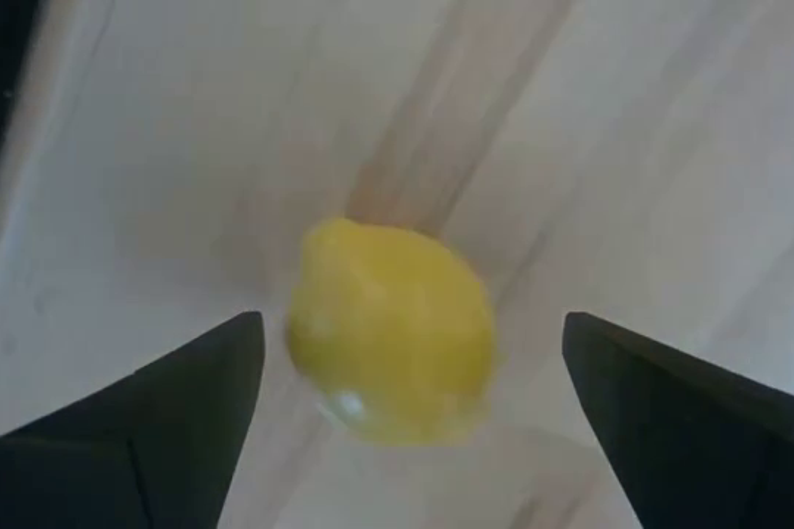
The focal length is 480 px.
Operator: For a straight-on approach to the yellow lemon, what lateral and vertical repositioning does the gripper need first in m?
Robot: Roughly 0.007 meters left and 0.014 meters up.
